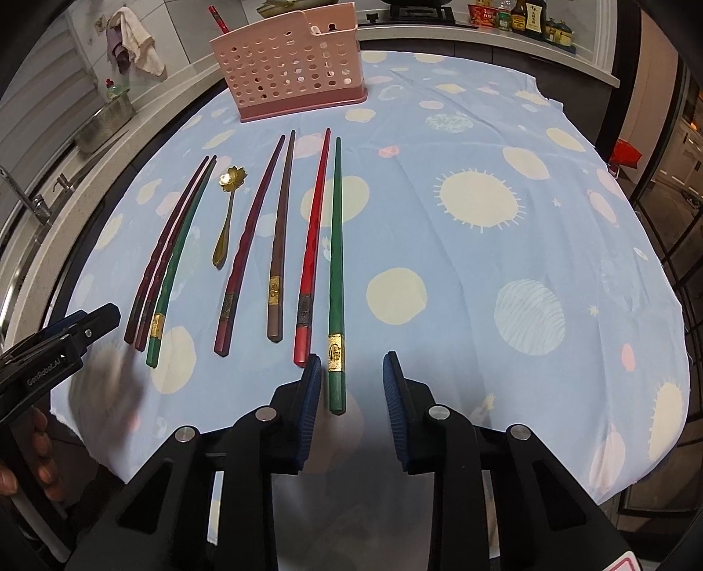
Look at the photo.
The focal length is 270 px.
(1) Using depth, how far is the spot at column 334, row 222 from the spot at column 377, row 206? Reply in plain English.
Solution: The distance from the spot at column 334, row 222 to the spot at column 377, row 206 is 1.3 inches.
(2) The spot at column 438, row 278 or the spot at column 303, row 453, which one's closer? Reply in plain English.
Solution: Of the spot at column 438, row 278 and the spot at column 303, row 453, the one nearer the lens is the spot at column 303, row 453.
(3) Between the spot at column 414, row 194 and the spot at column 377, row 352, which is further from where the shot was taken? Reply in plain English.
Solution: Of the two, the spot at column 377, row 352 and the spot at column 414, row 194, the farther is the spot at column 414, row 194.
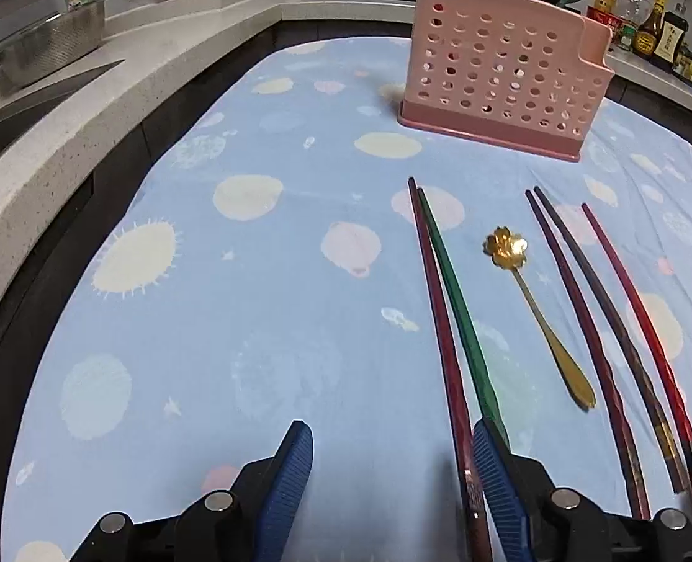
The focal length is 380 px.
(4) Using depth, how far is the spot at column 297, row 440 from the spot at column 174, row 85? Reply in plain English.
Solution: The distance from the spot at column 297, row 440 to the spot at column 174, row 85 is 16.2 inches.
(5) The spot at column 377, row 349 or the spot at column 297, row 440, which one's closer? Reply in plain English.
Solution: Of the spot at column 377, row 349 and the spot at column 297, row 440, the one nearer the lens is the spot at column 297, row 440.
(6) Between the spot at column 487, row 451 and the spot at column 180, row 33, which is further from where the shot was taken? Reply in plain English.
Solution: Of the two, the spot at column 180, row 33 and the spot at column 487, row 451, the farther is the spot at column 180, row 33.
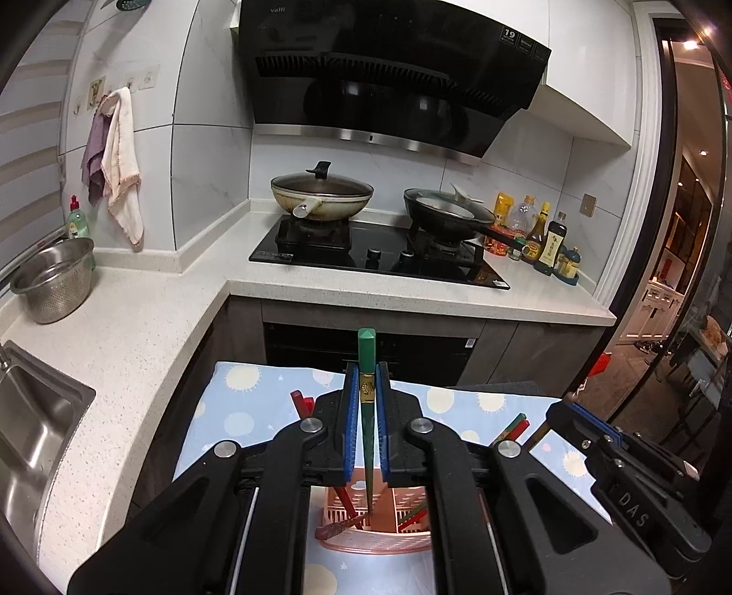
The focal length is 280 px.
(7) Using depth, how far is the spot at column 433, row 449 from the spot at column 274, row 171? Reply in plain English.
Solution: The distance from the spot at column 433, row 449 to the spot at column 274, row 171 is 46.0 inches.
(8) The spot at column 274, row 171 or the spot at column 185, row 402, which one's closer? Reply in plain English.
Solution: Of the spot at column 274, row 171 and the spot at column 185, row 402, the one nearer the lens is the spot at column 185, row 402.
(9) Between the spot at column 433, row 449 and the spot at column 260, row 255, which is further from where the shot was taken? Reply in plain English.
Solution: Of the two, the spot at column 260, row 255 and the spot at column 433, row 449, the farther is the spot at column 260, row 255.
